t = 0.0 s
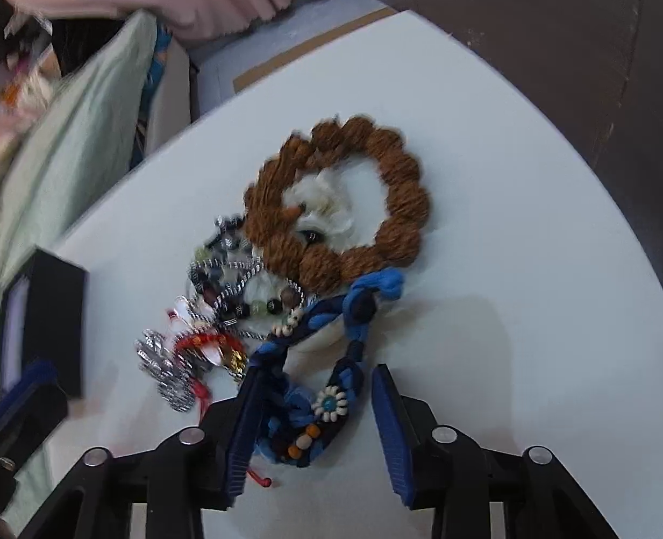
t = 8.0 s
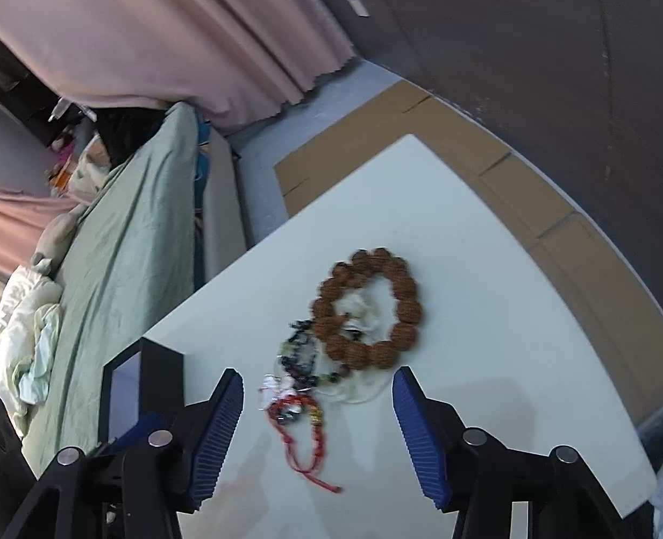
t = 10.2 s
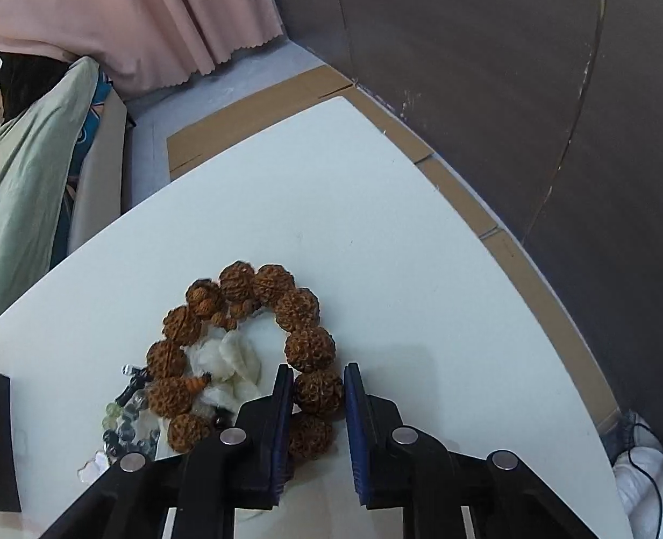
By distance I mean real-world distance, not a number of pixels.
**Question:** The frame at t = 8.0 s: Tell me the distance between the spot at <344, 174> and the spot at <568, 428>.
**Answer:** 1047 mm.

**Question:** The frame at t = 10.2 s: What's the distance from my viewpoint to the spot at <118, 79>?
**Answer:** 1072 mm.

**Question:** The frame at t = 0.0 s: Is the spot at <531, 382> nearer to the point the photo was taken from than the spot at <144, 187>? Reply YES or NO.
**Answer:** YES.

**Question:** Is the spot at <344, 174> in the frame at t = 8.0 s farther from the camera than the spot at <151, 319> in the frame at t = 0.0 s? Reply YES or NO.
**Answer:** YES.

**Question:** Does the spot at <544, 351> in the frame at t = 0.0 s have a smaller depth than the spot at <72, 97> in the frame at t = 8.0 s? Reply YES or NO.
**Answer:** YES.

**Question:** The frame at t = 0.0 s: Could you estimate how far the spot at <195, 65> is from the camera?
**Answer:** 1295 mm.

